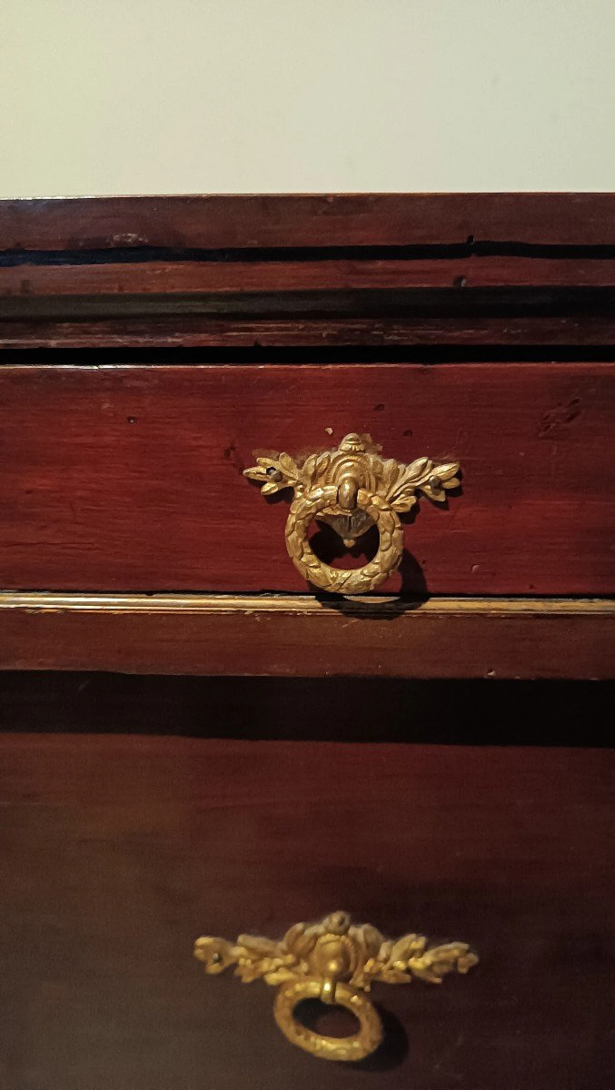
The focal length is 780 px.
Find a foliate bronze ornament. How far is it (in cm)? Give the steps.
Position in the image: (334, 973)
Opposite edges: (205, 971), (467, 971)
Span in pixels = 467 − 205 = 262 px
Real span ≈ 11.8 cm
Depth = focal length × real span / span in pixels = 780 × 11.8 / 262 = 35.1 cm
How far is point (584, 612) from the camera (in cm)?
29.8
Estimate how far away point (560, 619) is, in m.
0.299
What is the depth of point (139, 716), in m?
0.334
